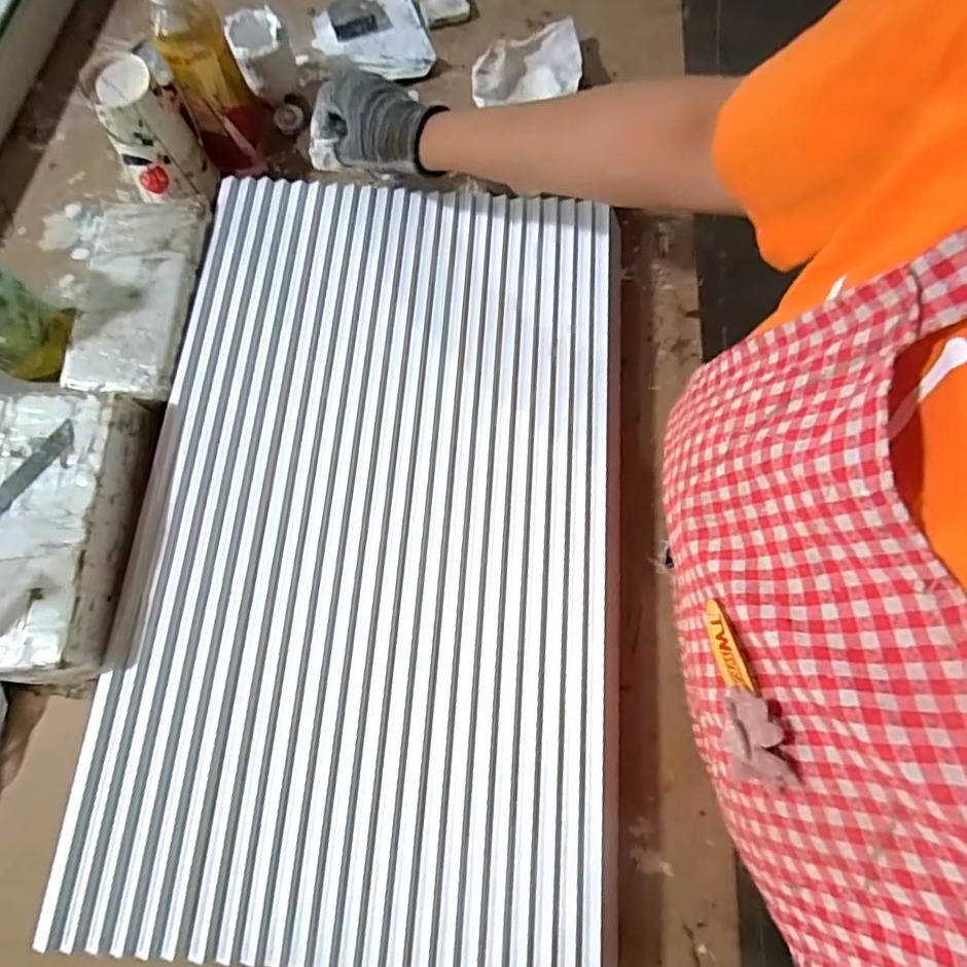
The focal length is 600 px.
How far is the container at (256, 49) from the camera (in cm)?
65.1
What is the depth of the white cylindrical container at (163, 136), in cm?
59.3
